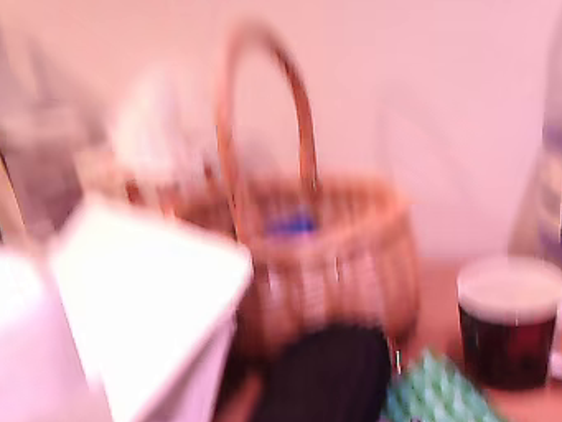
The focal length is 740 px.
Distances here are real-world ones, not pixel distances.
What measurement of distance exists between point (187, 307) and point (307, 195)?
225 millimetres

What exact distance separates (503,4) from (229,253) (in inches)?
13.29

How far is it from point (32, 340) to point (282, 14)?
1.755 feet

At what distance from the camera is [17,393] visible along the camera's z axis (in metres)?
0.263

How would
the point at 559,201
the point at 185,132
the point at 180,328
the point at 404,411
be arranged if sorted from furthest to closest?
the point at 185,132 → the point at 559,201 → the point at 180,328 → the point at 404,411

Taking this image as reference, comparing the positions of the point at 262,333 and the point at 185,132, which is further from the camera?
the point at 185,132

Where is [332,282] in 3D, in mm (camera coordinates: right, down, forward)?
(38, 54, 560)

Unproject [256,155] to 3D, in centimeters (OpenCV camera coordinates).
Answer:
(-2.6, -5.8, 81.9)

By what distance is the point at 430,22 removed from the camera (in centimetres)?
69.2

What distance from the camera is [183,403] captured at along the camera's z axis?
516mm

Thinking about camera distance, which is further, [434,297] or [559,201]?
[434,297]

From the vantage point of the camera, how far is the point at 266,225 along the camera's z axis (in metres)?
0.724

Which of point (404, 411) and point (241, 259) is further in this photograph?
point (241, 259)

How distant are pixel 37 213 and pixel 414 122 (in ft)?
1.306

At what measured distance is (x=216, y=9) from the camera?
2.525ft

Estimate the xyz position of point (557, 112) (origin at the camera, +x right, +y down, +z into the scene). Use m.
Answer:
(0.221, -0.080, 0.585)

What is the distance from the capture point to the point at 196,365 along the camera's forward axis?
1.676ft

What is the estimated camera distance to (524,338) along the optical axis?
1.675 feet

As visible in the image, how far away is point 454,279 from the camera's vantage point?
0.727 m

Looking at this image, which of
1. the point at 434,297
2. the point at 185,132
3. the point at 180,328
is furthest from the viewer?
the point at 185,132

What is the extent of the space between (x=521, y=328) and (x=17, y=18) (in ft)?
2.082

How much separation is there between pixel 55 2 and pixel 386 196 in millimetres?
415

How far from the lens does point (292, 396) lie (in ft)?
1.559
